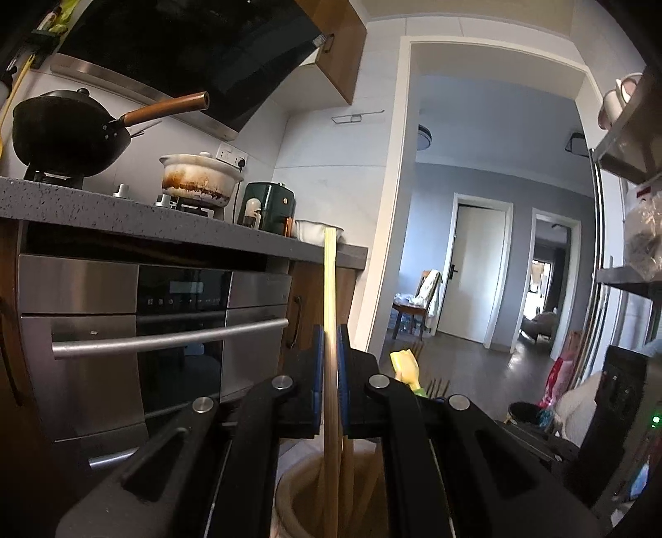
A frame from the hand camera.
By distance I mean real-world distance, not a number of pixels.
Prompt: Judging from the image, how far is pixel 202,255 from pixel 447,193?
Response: 3.64 metres.

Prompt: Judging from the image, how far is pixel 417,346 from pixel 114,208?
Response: 2.86 metres.

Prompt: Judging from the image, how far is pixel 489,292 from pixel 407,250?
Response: 1.38 metres.

